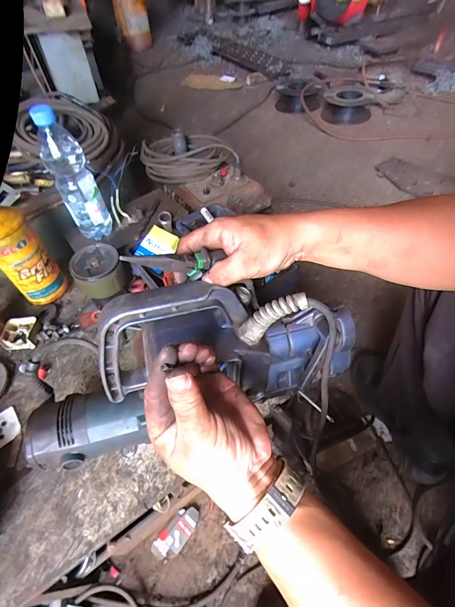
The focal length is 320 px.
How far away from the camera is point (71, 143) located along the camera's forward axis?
54.9 centimetres

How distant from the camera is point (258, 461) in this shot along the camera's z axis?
263mm

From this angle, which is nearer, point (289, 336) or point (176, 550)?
point (289, 336)

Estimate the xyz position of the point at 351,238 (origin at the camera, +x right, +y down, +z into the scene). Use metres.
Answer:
(0.131, -0.069, 0.340)

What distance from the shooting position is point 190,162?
83.2 cm

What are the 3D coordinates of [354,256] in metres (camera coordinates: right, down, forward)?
(0.138, -0.051, 0.352)

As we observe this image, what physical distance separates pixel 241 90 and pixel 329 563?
2241mm

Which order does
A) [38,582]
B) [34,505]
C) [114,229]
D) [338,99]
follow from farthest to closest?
[338,99] > [114,229] > [34,505] > [38,582]

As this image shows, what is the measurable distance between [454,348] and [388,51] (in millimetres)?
2604

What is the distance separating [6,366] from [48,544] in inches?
11.65

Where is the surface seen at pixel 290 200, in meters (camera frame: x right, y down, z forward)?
(0.255, -0.418, 1.310)

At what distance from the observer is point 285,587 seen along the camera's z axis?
23.5cm

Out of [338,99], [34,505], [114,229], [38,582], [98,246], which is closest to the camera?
[38,582]

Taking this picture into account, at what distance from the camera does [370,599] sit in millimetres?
220

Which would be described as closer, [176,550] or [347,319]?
[347,319]

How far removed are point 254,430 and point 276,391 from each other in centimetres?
15.8

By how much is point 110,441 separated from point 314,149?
1.47 m

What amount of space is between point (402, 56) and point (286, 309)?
104.73 inches

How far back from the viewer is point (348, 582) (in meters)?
0.23

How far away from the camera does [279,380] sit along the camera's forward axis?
43.5 centimetres

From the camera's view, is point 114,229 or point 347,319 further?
point 114,229

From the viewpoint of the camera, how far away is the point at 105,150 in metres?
0.77

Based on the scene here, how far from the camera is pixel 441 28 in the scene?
6.431 feet
